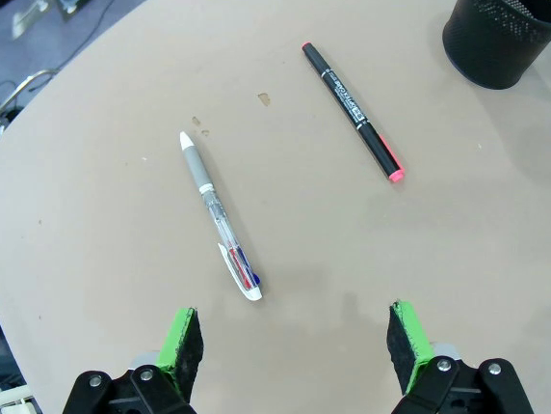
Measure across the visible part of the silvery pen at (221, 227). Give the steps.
Actual span ≈ 13.7 cm
Edges: (180, 139), (256, 301)
Span in pixels = √((256 − 180)² + (301 − 139)²) = 179 px
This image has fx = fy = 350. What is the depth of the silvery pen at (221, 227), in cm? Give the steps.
Depth = focal length × actual span ÷ span in pixels = 350 × 13.7 ÷ 179 = 26.8 cm
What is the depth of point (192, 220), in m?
0.264
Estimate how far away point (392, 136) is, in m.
0.248
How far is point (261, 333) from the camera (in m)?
0.246
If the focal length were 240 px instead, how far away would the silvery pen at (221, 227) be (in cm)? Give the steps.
Depth = focal length × actual span ÷ span in pixels = 240 × 13.7 ÷ 179 = 18.4 cm
